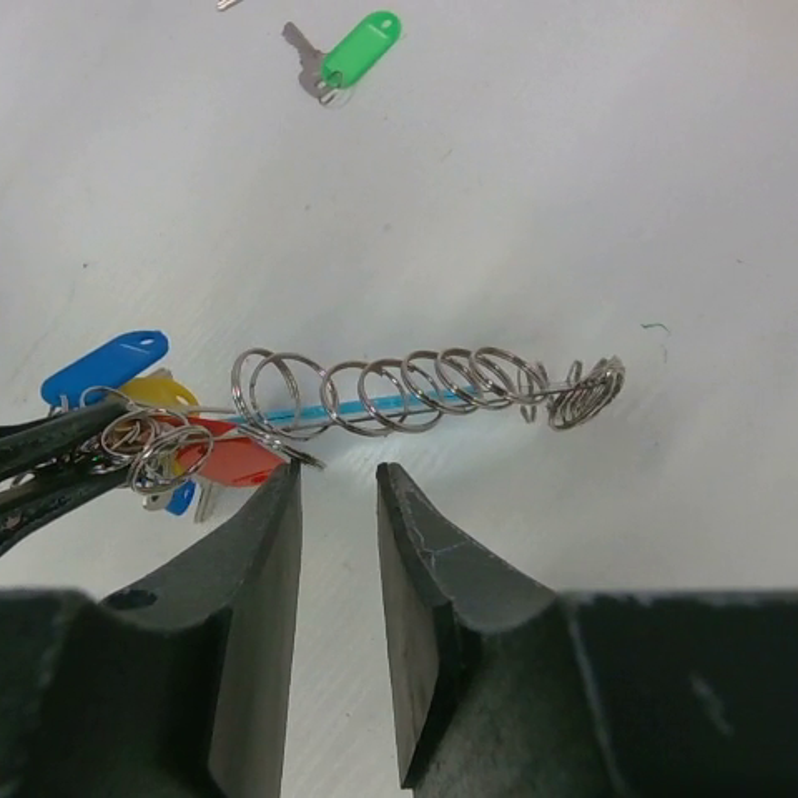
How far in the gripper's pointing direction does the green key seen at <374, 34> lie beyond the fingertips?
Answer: 0.266 m
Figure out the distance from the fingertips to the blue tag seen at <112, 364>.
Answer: 0.077 m
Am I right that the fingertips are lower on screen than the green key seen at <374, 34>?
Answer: Yes
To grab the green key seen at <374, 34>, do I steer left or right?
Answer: Right
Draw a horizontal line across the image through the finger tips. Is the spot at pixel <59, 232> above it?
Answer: Yes
